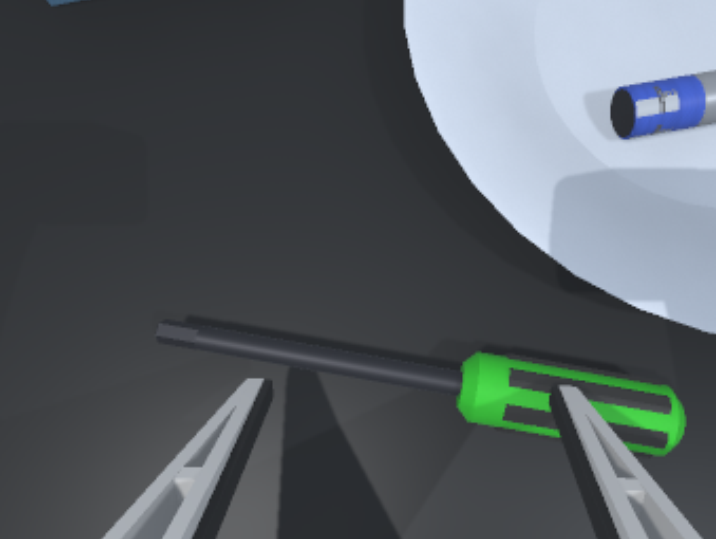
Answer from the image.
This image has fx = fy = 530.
* **closer: the surface at (96, 123) or the screwdriver seen at (480, 387):** The screwdriver seen at (480, 387)
* **camera range to the surface at (345, 364):** 12.7 cm
* **the battery seen at (708, 98) camera range:** 13.2 cm
* **camera proximity the surface at (660, 364) vs the surface at (347, 36):** The surface at (660, 364)
* **est. distance the surface at (347, 36) to the battery seen at (708, 98):** 10.4 cm
* **estimated depth of the surface at (235, 182):** 15.4 cm
